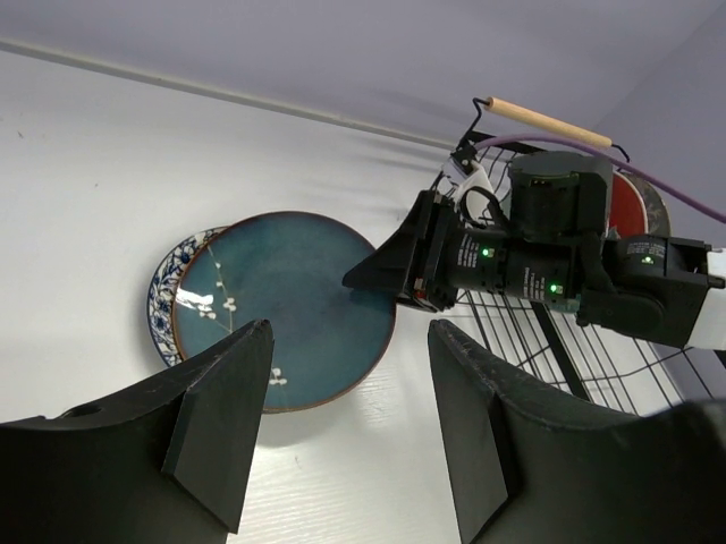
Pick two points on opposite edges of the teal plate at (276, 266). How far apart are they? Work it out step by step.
Real span ≈ 20.8 cm
Opposite edges: (201, 249), (375, 364)
Span in pixels = √((375 - 201)² + (364 - 249)²) = 209 px
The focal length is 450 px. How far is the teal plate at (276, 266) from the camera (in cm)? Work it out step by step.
Distance from the camera = focal length × real span / span in pixels = 450 × 20.8 / 209 = 44.8 cm
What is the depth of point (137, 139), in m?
0.52
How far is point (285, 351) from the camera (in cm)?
42.0
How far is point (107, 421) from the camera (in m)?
0.07
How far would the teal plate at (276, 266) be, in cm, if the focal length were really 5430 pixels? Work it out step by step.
Distance from the camera = focal length × real span / span in pixels = 5430 × 20.8 / 209 = 540.4 cm
